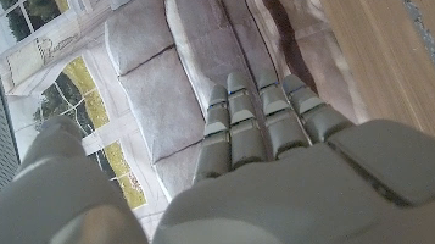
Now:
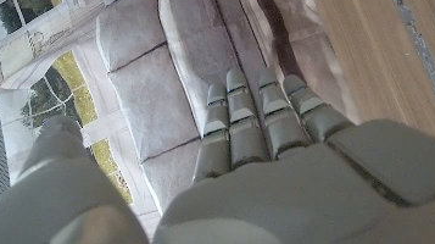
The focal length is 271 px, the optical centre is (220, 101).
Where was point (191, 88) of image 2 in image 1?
[201, 89]
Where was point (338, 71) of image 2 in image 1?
[344, 66]
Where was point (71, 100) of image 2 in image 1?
[82, 104]
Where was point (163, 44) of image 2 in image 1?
[172, 46]
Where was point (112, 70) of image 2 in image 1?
[122, 73]
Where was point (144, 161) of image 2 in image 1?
[156, 162]
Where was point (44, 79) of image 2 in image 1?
[55, 85]
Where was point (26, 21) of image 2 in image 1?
[34, 28]
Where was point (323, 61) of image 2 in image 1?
[329, 57]
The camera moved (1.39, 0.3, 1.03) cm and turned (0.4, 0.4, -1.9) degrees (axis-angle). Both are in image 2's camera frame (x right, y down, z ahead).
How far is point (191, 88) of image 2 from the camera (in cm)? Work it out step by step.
Match in image 1: (201, 89)
Lens distortion: small
With the camera's turn undone = (201, 89) rotated by (-0.4, -0.4, 1.9) degrees = (199, 90)
Shift in x = 199 - 191 = 8 px, too small to triangulate
Depth ≈ 53.1 cm
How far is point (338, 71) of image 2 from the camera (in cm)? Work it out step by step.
Match in image 1: (344, 66)
Lens distortion: small
With the camera's turn undone = (344, 66) rotated by (-0.4, -0.4, 1.9) degrees = (343, 72)
Shift in x = 343 - 338 = 5 px, too small to triangulate
Depth ≈ 53.5 cm
